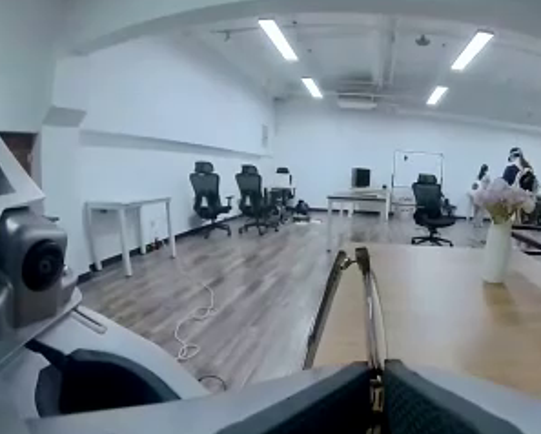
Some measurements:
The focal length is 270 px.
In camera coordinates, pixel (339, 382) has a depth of 0.09 m.
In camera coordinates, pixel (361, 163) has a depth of 5.34 m.
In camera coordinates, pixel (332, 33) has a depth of 3.68 m.
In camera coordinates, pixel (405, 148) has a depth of 4.92 m.
